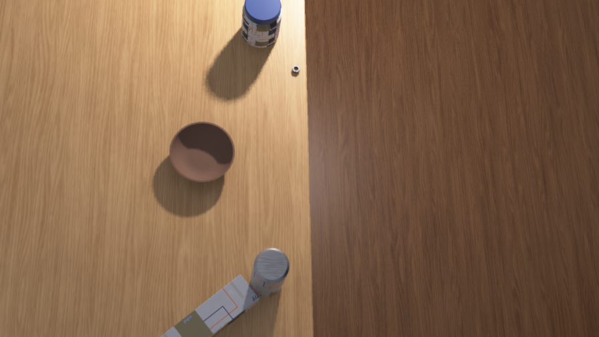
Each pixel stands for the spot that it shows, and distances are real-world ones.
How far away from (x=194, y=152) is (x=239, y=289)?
25.9 centimetres

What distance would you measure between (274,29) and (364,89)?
838 millimetres

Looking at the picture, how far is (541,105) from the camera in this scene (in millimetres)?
2129

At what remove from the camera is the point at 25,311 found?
1133 mm

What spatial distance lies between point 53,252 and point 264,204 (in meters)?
0.353

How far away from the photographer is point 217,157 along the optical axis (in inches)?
49.13

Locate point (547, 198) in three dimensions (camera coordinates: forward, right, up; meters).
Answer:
(2.031, 0.701, -0.084)

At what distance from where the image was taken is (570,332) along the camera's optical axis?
1.908 meters

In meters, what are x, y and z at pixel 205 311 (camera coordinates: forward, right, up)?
(1.125, -0.147, -0.223)

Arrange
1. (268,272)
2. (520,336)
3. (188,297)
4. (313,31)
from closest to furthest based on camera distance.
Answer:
(268,272) → (188,297) → (520,336) → (313,31)

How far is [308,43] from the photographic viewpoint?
6.943ft

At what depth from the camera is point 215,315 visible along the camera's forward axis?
1.124 meters

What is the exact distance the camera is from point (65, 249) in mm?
1172

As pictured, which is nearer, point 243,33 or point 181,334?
point 181,334

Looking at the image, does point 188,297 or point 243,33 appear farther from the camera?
point 243,33

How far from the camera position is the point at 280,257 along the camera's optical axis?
1.068m

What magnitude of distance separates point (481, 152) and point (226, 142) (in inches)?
40.85

